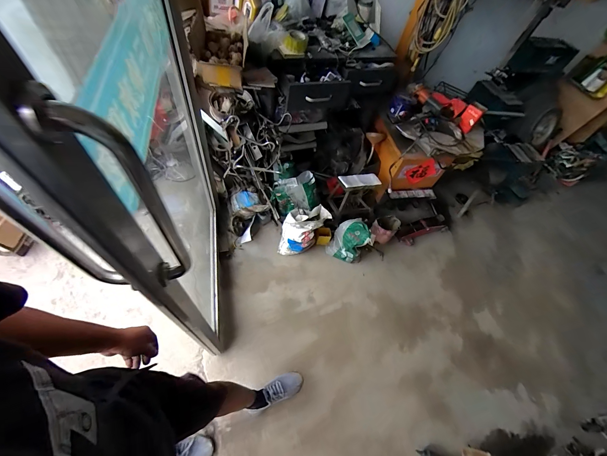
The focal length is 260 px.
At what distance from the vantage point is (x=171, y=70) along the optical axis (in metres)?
1.13

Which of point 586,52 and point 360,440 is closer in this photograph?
point 360,440

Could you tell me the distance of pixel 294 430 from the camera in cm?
109.3

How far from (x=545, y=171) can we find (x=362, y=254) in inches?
60.45

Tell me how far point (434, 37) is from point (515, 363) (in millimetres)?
1682

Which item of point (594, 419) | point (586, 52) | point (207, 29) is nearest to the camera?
point (207, 29)

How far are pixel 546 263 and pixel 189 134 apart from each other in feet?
7.13

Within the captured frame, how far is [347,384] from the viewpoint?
4.011ft

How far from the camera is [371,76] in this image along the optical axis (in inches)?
49.00

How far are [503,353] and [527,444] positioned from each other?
0.37 meters

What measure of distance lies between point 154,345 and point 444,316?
53.56 inches

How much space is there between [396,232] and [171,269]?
1378 millimetres

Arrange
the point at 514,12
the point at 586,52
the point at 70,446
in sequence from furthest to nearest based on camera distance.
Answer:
the point at 586,52 > the point at 514,12 > the point at 70,446

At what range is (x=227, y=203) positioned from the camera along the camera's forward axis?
5.184ft

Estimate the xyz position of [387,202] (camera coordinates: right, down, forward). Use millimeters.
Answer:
(550, -164, 1713)

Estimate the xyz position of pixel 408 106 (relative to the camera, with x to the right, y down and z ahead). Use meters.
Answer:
(0.521, -0.600, 1.305)

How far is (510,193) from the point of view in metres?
1.84

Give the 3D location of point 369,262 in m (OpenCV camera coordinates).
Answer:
(0.395, 0.207, 1.562)

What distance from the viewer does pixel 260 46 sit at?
3.513ft

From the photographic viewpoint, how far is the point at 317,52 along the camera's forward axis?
1187mm

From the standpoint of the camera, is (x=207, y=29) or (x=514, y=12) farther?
(x=514, y=12)

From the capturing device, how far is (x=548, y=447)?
1.12 meters

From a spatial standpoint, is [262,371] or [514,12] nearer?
[262,371]
